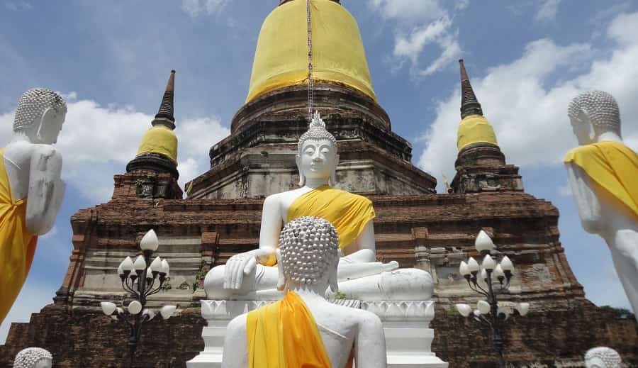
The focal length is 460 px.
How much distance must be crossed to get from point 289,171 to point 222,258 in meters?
3.27

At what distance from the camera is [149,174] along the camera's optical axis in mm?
13422

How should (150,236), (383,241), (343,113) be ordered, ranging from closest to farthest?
1. (150,236)
2. (383,241)
3. (343,113)

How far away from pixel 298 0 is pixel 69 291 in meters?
13.6

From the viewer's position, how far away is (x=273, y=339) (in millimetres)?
2186

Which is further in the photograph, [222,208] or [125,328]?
[222,208]

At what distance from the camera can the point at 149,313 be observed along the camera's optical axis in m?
8.38

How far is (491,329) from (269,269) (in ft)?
19.9

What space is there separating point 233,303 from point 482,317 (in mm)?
6067

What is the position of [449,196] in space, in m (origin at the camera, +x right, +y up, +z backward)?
(3.42, -0.33, -12.10)

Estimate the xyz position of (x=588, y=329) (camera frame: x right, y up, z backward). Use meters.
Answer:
(5.11, -2.76, -8.78)

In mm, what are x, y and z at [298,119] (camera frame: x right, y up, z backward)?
(-637, 1964, -14102)

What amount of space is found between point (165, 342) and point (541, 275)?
27.9ft

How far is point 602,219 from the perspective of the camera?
336 centimetres

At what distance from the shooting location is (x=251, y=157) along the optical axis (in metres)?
13.3

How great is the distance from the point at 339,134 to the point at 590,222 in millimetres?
10783

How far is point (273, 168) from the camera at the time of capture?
1323cm

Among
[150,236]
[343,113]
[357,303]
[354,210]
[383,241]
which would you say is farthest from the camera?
[343,113]

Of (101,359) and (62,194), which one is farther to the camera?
(101,359)

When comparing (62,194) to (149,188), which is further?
(149,188)

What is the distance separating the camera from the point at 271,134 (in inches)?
555

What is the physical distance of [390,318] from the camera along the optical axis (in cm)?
388

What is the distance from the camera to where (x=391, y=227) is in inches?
448
